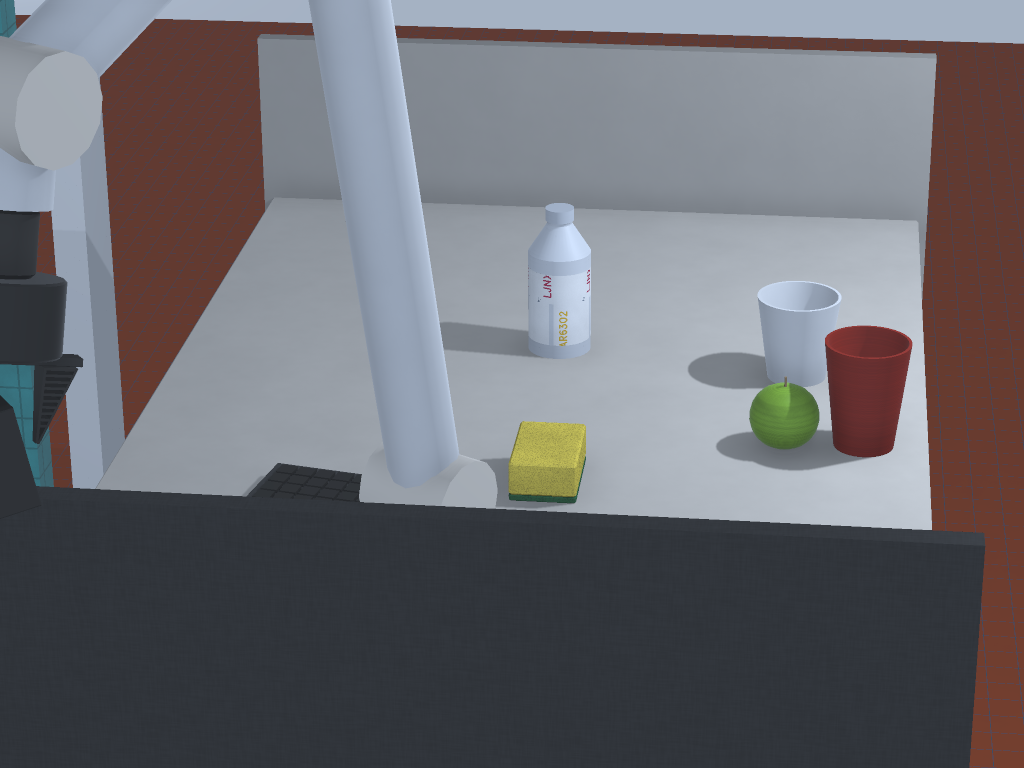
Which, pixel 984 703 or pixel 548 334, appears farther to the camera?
pixel 984 703

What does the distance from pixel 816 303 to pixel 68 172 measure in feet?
4.63

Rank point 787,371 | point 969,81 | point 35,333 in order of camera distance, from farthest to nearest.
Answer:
point 969,81 → point 787,371 → point 35,333

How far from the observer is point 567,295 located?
9.157ft

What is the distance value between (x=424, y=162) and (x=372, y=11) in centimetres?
129.0

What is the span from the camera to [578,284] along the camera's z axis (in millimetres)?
2792

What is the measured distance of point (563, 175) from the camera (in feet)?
10.61

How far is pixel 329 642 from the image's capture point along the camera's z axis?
1.93 meters

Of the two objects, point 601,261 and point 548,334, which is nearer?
point 548,334

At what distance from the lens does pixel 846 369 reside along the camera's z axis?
8.369 feet

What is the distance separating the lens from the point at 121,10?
1769 millimetres

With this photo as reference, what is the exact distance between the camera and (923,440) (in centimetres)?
262.6

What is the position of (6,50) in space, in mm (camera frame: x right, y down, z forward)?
(-326, -215, 1728)

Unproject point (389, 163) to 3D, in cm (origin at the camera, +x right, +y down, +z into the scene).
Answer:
(-9.2, -16.6, 202.1)

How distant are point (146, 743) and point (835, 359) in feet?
2.84

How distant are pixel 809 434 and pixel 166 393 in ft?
2.16

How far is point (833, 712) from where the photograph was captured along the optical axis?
1.90 m
